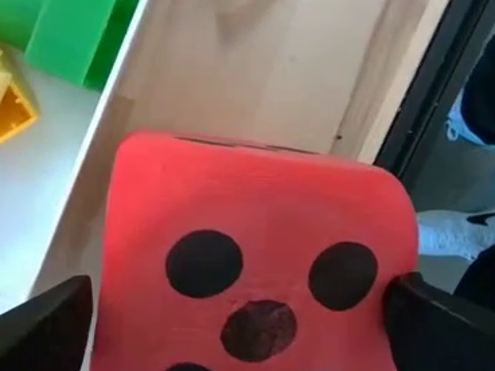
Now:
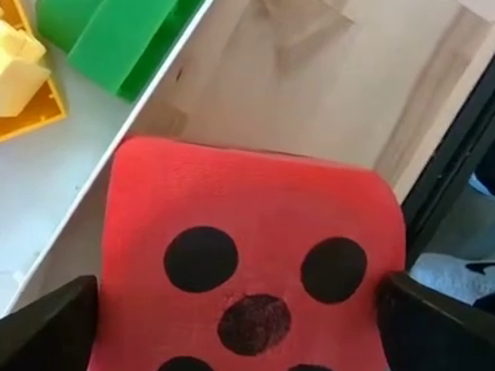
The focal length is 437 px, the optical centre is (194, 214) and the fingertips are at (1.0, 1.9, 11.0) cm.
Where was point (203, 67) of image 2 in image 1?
[147, 48]
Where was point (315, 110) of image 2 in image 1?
[268, 79]
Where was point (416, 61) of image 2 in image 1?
[369, 14]
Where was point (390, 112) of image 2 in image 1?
[348, 71]
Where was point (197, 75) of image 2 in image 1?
[143, 57]
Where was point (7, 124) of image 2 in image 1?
out of view
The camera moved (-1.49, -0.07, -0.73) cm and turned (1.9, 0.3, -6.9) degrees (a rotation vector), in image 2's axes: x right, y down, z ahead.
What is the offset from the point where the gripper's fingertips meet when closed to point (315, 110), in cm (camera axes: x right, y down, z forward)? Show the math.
Same point in image 1: (268, 79)
Lens distortion: small
With the camera's turn undone = (268, 79) rotated by (-1.9, -0.3, 6.9) degrees = (280, 104)
Disparity in x = 280 - 315 = -35 px
Pixels from centre = 280 - 194 = 86 px
Depth = (focal length * move right - pixels from centre * move ahead) / disparity = (437 * (-1.49) - 86 * (-0.73)) / (-35) = (-651.13 - (-62.78)) / (-35) = -588.35 / (-35) = 16.8 cm
Right of the camera = (x - centre x) * depth / focal length = (315 - 194) * 16.8 / 437 = 4.7 cm
Down from the camera = (y - centre y) * depth / focal length = (110 - 214) * 16.8 / 437 = -4.0 cm
From the fingertips = (right, down, depth) - fingertips = (4.7, -4.0, 16.8) - (1.0, 1.9, 11.0) = (3.7, -5.9, 5.8) cm
Would closing now pinch that exact spot? no
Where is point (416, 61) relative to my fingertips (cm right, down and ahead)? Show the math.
Same point in image 1: (369, 14)
Lens distortion: small
With the camera's turn undone = (369, 14) rotated by (-1.9, -0.3, 6.9) degrees = (386, 53)
Disparity in x = 386 - 416 = -30 px
Pixels from centre = 386 - 194 = 192 px
Depth = (focal length * move right - pixels from centre * move ahead) / disparity = (437 * (-1.49) - 192 * (-0.73)) / (-30) = (-651.13 - (-140.16)) / (-30) = -510.97 / (-30) = 17.0 cm
Right of the camera = (x - centre x) * depth / focal length = (416 - 194) * 17.0 / 437 = 8.6 cm
Down from the camera = (y - centre y) * depth / focal length = (61 - 214) * 17.0 / 437 = -6.0 cm
From the fingertips = (right, down, depth) - fingertips = (8.6, -6.0, 17.0) - (1.0, 1.9, 11.0) = (7.6, -7.9, 6.0) cm
Would closing now pinch that exact spot? no
